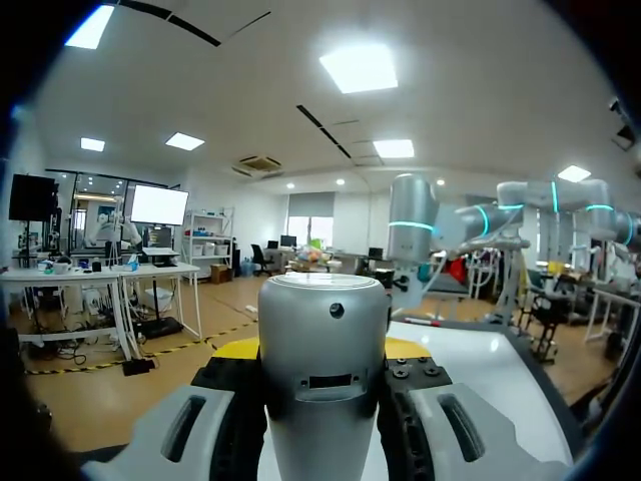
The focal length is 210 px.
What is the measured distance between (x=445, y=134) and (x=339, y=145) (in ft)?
5.557

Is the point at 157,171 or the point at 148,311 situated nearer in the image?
the point at 148,311

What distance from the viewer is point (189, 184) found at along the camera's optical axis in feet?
12.632

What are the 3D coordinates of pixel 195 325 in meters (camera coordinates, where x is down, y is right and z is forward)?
(0.890, -1.495, 2.001)

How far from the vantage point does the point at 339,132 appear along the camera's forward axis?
275.0 cm

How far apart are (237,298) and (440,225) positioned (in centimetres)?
343.5

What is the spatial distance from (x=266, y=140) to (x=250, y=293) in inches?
106.05

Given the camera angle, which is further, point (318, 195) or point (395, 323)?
point (318, 195)

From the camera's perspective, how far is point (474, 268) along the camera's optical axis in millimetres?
3572

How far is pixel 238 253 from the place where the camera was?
499.3 cm

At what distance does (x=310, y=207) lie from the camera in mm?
5527

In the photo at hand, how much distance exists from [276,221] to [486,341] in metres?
5.893

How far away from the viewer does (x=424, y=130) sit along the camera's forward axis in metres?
2.350

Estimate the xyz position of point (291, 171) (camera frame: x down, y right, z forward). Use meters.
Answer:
(-1.743, -0.766, 4.595)

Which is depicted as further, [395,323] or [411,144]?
[411,144]

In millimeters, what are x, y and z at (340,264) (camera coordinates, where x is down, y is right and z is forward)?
(211, 191, 2785)

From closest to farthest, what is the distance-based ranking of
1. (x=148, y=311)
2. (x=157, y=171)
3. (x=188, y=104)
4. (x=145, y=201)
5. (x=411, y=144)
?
(x=145, y=201) → (x=188, y=104) → (x=148, y=311) → (x=411, y=144) → (x=157, y=171)

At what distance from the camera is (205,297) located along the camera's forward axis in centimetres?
304.1

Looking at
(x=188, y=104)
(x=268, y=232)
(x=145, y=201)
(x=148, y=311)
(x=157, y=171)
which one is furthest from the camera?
(x=268, y=232)

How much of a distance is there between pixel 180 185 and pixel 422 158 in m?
5.133

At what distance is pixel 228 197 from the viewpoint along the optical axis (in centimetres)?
473.2

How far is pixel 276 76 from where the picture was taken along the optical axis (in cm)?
152.3

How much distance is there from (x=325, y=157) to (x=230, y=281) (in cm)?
330.5
